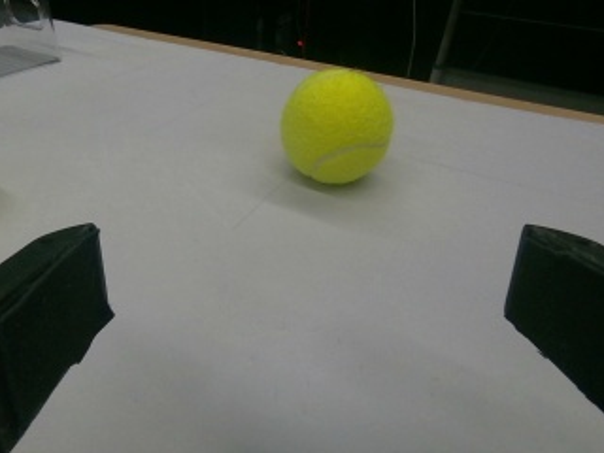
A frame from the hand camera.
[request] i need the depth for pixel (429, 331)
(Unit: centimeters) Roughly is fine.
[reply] Approximately 18 cm.
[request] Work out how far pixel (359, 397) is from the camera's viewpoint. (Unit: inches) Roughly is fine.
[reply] 6 in.
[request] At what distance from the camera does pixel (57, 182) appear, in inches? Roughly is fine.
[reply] 9 in.
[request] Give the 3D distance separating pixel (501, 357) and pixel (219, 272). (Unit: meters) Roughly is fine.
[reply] They're about 0.12 m apart.
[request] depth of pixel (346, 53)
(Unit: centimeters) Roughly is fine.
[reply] Around 174 cm.
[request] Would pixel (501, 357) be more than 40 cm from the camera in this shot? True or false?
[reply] False.
